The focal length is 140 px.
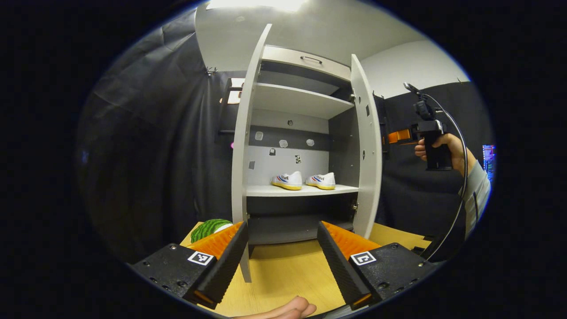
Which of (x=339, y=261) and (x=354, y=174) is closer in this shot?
(x=339, y=261)

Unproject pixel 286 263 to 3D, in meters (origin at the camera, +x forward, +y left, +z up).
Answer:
(0.388, -0.009, -0.422)

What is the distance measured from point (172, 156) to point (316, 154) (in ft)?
2.749

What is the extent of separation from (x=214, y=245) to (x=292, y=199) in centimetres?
66.9

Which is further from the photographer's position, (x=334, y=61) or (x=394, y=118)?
(x=394, y=118)

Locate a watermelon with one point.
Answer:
(208, 228)

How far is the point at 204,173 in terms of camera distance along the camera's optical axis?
0.834 metres

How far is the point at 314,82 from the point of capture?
0.649 meters

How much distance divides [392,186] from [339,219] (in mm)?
865

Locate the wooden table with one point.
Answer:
[283,274]

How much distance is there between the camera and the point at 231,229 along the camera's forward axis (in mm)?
125

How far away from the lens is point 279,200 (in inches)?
28.11

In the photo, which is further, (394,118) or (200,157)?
(394,118)

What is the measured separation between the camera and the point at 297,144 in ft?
2.580

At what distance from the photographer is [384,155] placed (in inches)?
41.63

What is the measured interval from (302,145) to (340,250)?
735mm

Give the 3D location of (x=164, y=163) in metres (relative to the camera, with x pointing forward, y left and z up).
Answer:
(0.520, 0.600, -0.014)

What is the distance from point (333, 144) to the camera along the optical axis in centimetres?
78.0

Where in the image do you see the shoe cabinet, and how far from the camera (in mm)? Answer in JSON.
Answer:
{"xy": [305, 67], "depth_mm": 515}

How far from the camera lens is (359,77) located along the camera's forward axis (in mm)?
496
